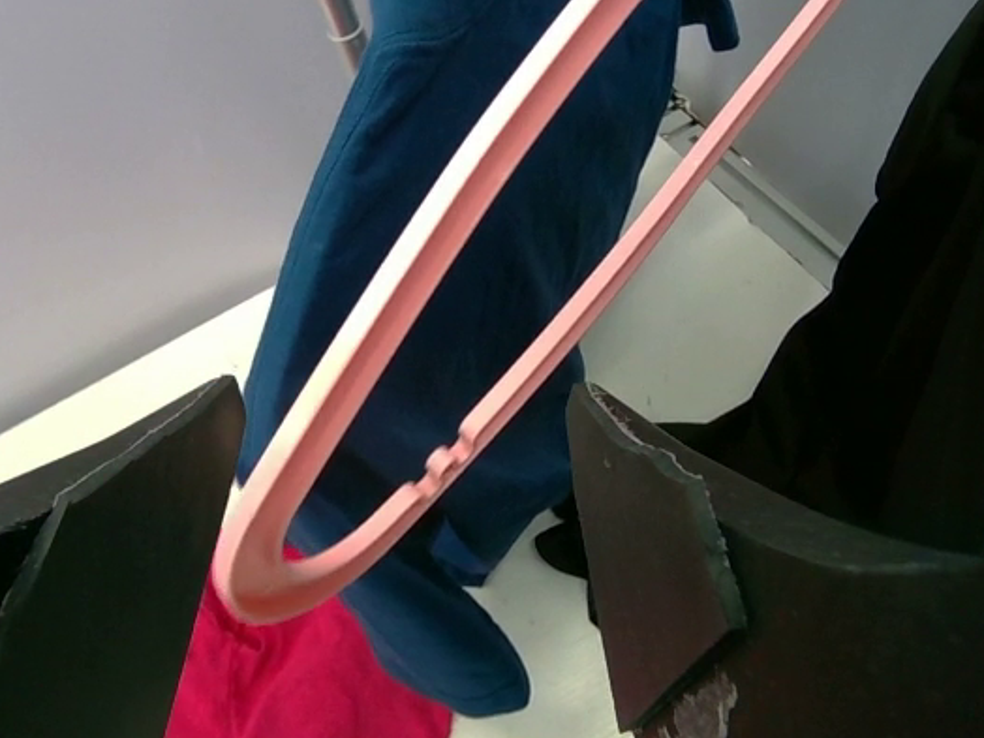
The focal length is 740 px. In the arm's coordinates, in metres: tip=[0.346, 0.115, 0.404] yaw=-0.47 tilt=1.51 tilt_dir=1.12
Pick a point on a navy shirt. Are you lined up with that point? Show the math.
Navy shirt: at (461, 12)
Spot straight below the gripper: (601, 692)
Offset right in the image ≈ 0.014 m (measured in the arm's xy plane; from this camera angle, the point appears left of the landing spot)
Offset up in the image ≈ 0.128 m
Image right, in the arm's axes = (cos(yaw), sin(yaw)) = (cos(-0.47), sin(-0.47)) = (0.892, -0.453)
Image up, in the arm's axes = (-sin(yaw), cos(yaw)) = (0.453, 0.892)
Move = offset right * image right + offset up * image up = 0.014 * (0.892, -0.453) + 0.128 * (0.453, 0.892) = (0.070, 0.108) m
Goal = tip + move = (0.346, 0.115) + (0.070, 0.108) = (0.416, 0.223) m
Length of the move = sqrt(0.070^2 + 0.108^2) = 0.129 m
Lined up (within 0.02 m)? 0.129 >= 0.02, so no
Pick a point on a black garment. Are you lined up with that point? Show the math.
Black garment: at (887, 419)
Spot straight below the gripper: (601, 692)
Offset right in the image ≈ 0.181 m
Offset up in the image ≈ 0.121 m
Image right, in the arm's axes = (cos(yaw), sin(yaw)) = (cos(-0.47), sin(-0.47)) = (0.892, -0.453)
Image up, in the arm's axes = (-sin(yaw), cos(yaw)) = (0.453, 0.892)
Move = offset right * image right + offset up * image up = 0.181 * (0.892, -0.453) + 0.121 * (0.453, 0.892) = (0.216, 0.026) m
Goal = tip + move = (0.346, 0.115) + (0.216, 0.026) = (0.562, 0.141) m
Length of the move = sqrt(0.216^2 + 0.026^2) = 0.218 m
Lined up (within 0.02 m)? 0.218 >= 0.02, so no
